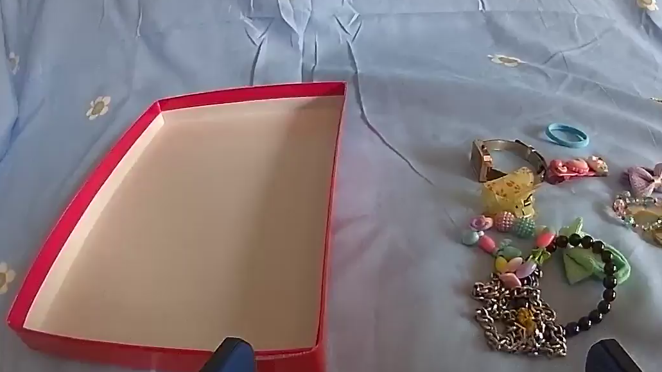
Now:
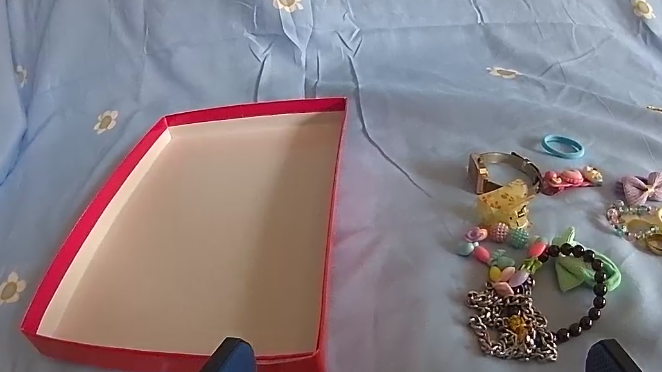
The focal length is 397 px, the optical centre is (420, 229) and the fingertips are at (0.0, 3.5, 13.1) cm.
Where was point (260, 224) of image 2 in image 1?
[255, 213]
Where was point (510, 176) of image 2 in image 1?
[515, 163]
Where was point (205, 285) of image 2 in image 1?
[199, 276]
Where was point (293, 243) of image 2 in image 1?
[290, 232]
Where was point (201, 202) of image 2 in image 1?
[194, 190]
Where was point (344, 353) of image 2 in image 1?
[344, 348]
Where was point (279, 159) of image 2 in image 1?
[276, 145]
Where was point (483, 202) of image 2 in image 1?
[487, 190]
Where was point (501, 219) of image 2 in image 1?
[506, 208]
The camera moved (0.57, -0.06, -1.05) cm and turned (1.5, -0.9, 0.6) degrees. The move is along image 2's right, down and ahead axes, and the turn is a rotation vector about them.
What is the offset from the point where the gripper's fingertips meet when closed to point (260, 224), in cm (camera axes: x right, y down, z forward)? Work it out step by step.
Same point in image 1: (255, 213)
Lens distortion: small
Corrected for the turn = (255, 213) rotated by (-1.5, 0.9, -0.6) degrees = (262, 225)
Disparity in x = 262 - 260 = 2 px, too small to triangulate
Depth: about 27.0 cm
Right of the camera: about -11.6 cm
Down from the camera: about -0.4 cm
Offset = (right, down, depth) - fingertips = (-11.6, -0.4, 27.0) - (0.0, 3.5, 13.1) = (-11.6, -3.9, 13.9) cm
Would closing now pinch that exact spot? no
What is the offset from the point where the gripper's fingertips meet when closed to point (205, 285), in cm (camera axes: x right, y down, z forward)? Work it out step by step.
Same point in image 1: (199, 276)
Lens distortion: too large to triangulate
Depth: about 22.7 cm
Right of the camera: about -13.8 cm
Down from the camera: about 3.6 cm
Offset = (right, down, depth) - fingertips = (-13.8, 3.6, 22.7) - (0.0, 3.5, 13.1) = (-13.8, 0.1, 9.6) cm
Would closing now pinch that exact spot? no
